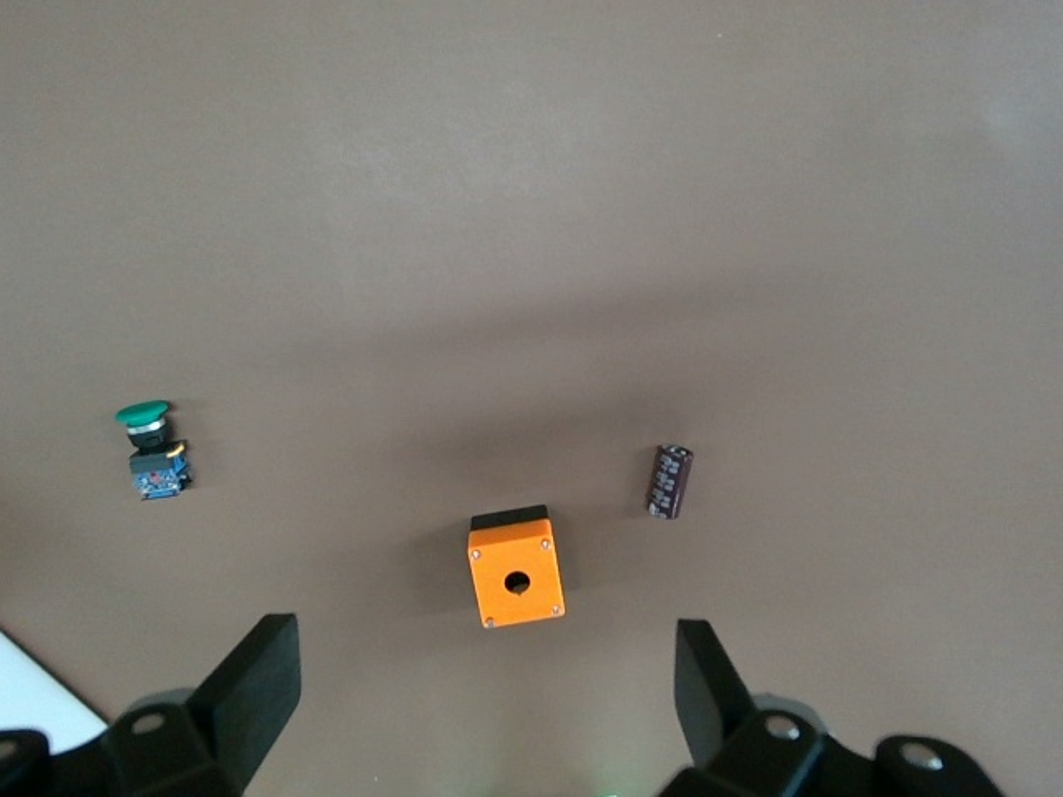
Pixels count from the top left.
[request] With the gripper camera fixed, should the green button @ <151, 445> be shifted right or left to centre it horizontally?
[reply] Right
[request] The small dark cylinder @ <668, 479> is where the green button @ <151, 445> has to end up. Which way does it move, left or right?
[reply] Right
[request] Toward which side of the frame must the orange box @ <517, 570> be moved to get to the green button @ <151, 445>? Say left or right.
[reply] Left
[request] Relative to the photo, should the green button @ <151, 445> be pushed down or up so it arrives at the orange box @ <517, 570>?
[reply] Down
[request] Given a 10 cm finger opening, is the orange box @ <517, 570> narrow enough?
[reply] Yes
